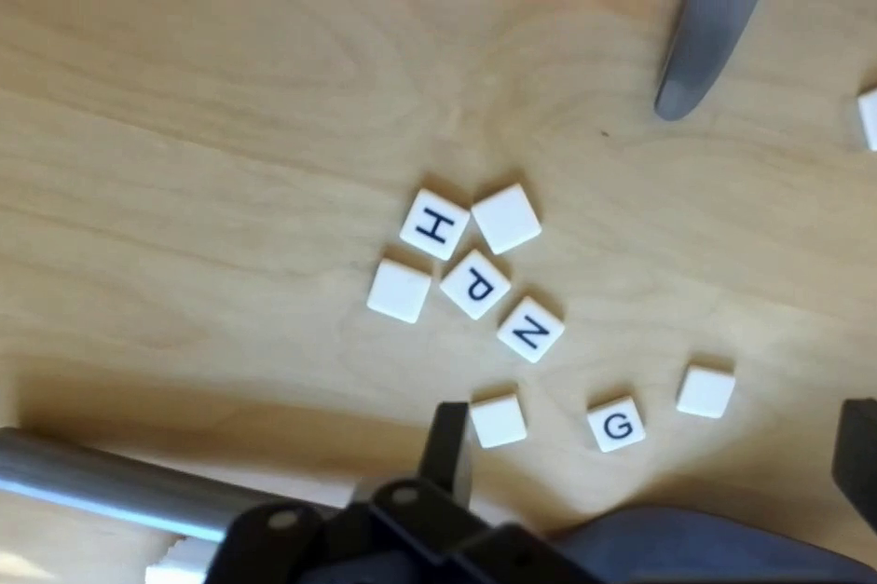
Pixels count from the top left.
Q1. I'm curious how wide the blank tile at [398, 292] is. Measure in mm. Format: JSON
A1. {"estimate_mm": 19}

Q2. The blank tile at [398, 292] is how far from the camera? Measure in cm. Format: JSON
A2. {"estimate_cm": 24.2}

